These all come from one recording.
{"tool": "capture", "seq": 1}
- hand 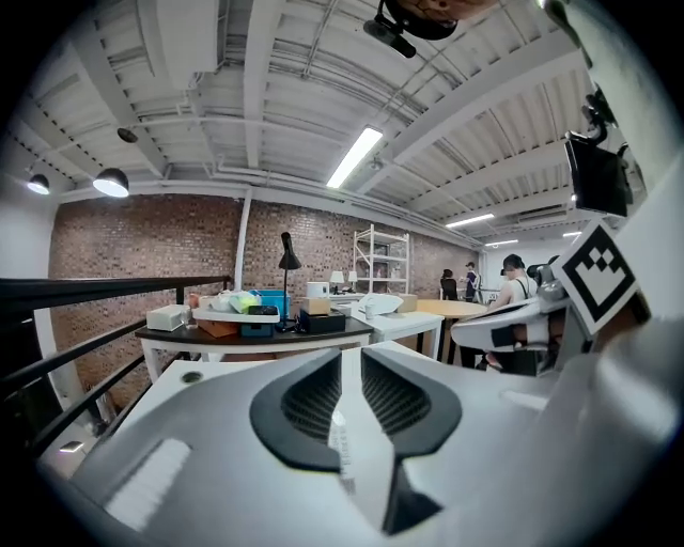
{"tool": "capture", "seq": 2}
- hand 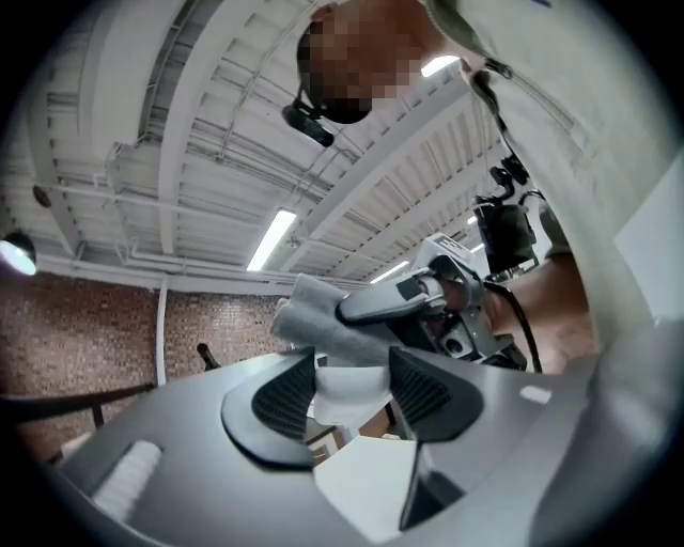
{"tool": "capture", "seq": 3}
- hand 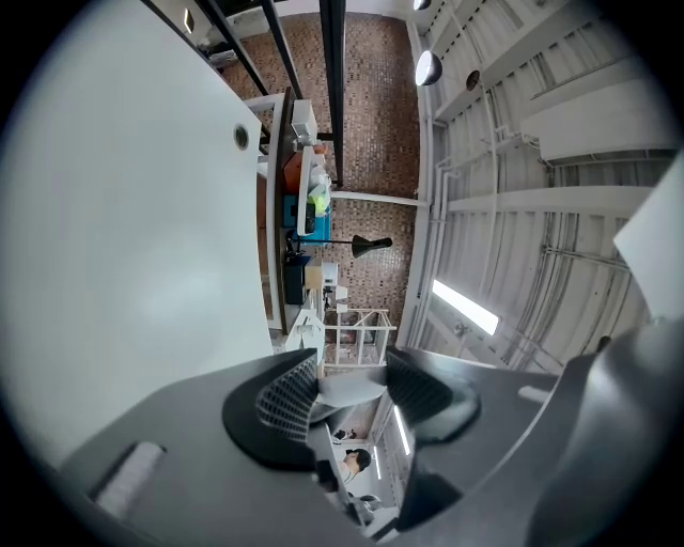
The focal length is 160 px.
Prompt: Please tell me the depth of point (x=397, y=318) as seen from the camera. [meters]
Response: Depth: 3.22 meters.

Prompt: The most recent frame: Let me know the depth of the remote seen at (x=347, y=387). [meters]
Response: It's about 0.09 meters away.

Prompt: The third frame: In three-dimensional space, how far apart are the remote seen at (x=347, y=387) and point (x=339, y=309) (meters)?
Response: Close to 2.47 meters.

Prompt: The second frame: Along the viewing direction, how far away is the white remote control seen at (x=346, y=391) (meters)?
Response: Roughly 0.08 meters from the viewpoint.

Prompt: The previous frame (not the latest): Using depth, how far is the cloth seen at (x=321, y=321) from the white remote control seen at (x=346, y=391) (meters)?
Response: About 0.06 meters.

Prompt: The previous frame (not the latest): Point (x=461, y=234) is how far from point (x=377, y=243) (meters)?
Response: Best guess: 2.64 meters.

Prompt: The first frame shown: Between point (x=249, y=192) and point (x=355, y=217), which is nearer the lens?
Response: Point (x=249, y=192), I think.

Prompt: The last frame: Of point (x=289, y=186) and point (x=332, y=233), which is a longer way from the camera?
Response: It's point (x=332, y=233).

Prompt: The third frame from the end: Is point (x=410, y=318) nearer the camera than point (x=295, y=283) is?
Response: Yep

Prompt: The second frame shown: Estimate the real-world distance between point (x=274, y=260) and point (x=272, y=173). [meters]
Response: My estimate is 1.76 meters.

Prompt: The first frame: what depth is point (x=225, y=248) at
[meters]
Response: It's roughly 2.29 meters from the lens.

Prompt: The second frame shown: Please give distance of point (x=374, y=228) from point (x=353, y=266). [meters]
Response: Close to 1.05 meters.

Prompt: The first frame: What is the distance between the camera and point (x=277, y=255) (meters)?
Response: Depth: 2.64 meters.

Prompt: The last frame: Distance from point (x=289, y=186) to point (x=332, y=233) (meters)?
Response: Roughly 2.11 meters.

